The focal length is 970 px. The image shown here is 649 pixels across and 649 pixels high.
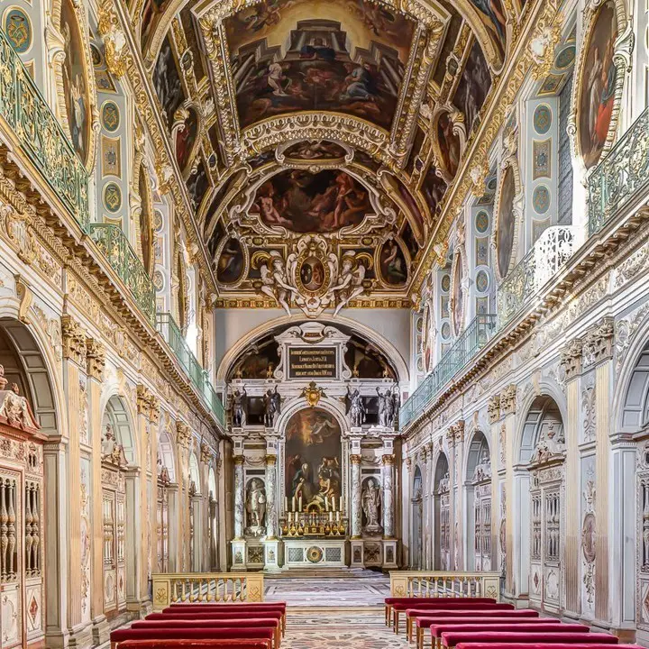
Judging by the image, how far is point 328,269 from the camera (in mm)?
34188

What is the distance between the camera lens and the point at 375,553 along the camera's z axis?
3472cm

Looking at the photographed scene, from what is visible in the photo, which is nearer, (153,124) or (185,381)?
(153,124)

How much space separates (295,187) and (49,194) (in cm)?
2211

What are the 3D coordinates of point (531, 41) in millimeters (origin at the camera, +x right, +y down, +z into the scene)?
(3448, -4725, 16172)

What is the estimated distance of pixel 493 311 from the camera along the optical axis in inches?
844

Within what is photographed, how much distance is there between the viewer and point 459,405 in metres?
24.3

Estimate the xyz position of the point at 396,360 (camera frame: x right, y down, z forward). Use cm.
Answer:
(256, 127, 3459)

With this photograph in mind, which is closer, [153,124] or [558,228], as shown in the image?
[558,228]

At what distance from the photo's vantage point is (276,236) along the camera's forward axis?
112 ft

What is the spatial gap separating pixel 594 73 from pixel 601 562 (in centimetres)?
695

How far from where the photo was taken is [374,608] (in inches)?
786

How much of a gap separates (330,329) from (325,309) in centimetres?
121

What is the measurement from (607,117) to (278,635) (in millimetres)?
8343

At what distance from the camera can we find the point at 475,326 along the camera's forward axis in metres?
21.5

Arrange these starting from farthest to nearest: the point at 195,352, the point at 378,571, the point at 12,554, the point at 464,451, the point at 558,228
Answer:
the point at 378,571
the point at 195,352
the point at 464,451
the point at 558,228
the point at 12,554

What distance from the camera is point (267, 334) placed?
3556cm

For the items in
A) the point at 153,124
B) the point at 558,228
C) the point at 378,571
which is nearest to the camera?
the point at 558,228

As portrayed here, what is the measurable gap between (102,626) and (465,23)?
42.7 feet

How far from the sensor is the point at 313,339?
3559cm

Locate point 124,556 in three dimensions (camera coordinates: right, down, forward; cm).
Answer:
(-361, 420, 1755)

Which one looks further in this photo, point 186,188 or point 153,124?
point 186,188

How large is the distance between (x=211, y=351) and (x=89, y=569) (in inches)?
760
